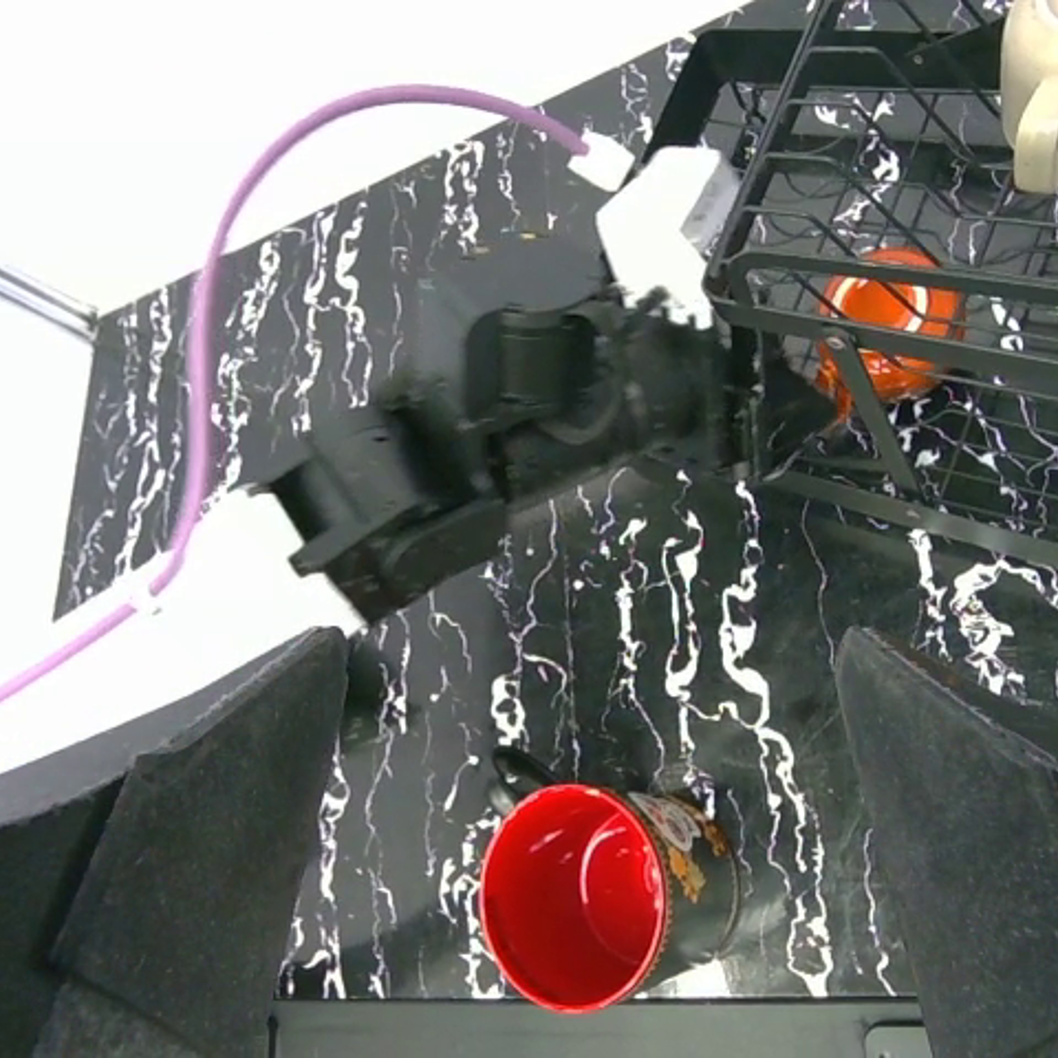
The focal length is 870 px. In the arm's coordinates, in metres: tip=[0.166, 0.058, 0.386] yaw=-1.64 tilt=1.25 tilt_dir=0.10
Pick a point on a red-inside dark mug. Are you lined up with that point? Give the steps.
Red-inside dark mug: pixel (580, 893)
Spot straight below the gripper: (922, 778)
Gap right in the picture ≈ -0.178 m
Gap up in the picture ≈ -0.056 m
Picture right, in the arm's axes = (cos(yaw), sin(yaw)) = (cos(-1.64), sin(-1.64)) = (-0.069, -0.998)
Picture up, in the arm's axes = (-sin(yaw), cos(yaw)) = (0.998, -0.069)
Move = gap right · picture right + gap up · picture up = -0.178 · (-0.069, -0.998) + (-0.056) · (0.998, -0.069) = (-0.044, 0.182) m
New position = tip + move = (0.166, 0.058) + (-0.044, 0.182) = (0.122, 0.240) m
Distance to move = √((-0.044)² + 0.182²) = 0.187 m
Lined up (within 0.02 m)? 0.187 ≥ 0.02, so no
